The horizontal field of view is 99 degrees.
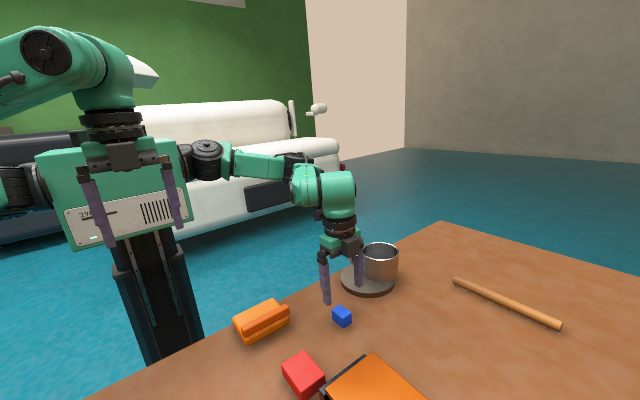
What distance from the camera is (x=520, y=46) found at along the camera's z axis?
219.49 inches

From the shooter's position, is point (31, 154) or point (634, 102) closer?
point (31, 154)

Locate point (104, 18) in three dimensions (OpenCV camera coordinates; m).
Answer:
(-3.008, -2.534, 3.803)

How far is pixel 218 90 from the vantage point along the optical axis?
4.859 meters

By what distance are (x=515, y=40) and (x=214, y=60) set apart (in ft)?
19.655

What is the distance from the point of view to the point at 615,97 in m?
4.704

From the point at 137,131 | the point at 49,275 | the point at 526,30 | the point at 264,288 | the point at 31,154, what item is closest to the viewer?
the point at 137,131

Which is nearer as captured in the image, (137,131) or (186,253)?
(137,131)

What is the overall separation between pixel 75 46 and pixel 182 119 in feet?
9.981

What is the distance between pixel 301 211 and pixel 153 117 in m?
1.997

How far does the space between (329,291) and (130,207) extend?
490mm

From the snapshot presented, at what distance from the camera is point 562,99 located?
5257 mm

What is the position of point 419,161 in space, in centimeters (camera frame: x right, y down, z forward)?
(228.3, -88.3, 625.1)

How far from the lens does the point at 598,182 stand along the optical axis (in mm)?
3900

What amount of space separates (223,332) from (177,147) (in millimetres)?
465

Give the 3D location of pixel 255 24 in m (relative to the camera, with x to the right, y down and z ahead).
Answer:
(-1.182, -3.217, 4.994)

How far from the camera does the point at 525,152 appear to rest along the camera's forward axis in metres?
5.950

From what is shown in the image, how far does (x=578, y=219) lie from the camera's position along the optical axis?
284.1cm

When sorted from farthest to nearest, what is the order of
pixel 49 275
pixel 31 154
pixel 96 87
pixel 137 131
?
pixel 31 154, pixel 49 275, pixel 137 131, pixel 96 87

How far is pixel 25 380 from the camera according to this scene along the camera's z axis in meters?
1.504

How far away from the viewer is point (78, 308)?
207.5 centimetres

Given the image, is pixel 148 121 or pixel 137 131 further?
pixel 148 121

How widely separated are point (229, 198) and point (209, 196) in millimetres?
190
